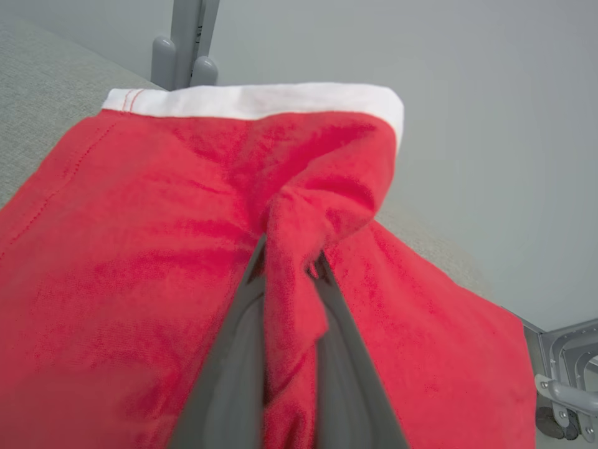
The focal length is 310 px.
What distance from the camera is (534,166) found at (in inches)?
18.88

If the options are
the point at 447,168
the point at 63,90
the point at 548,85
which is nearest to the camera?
the point at 63,90

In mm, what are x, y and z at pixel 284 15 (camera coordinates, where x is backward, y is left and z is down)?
(-402, 19, -280)

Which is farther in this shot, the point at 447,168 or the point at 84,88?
the point at 447,168

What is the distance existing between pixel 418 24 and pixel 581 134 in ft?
0.94

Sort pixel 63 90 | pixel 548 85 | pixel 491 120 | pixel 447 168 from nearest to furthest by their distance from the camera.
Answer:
pixel 63 90, pixel 548 85, pixel 491 120, pixel 447 168

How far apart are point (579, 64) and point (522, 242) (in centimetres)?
34.6

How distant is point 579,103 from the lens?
39.7 cm

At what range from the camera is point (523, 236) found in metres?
0.59

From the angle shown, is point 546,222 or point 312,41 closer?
point 312,41

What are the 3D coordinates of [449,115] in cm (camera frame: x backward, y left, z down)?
(-45.3, -22.3, -16.2)

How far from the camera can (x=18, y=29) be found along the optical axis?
20.7 centimetres

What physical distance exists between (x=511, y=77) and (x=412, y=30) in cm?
14.6

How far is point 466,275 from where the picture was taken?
0.27 meters

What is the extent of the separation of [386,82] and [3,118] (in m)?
0.43

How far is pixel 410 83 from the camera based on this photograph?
1.417 ft

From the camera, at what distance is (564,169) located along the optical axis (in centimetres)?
47.0

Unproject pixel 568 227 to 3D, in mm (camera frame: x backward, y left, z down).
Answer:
(-549, -489, 5)

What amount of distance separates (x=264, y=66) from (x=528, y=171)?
0.45m

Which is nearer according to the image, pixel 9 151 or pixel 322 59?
pixel 9 151

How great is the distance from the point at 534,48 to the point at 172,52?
50.2 centimetres

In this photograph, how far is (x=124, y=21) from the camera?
0.44 meters

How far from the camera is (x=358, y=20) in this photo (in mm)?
387
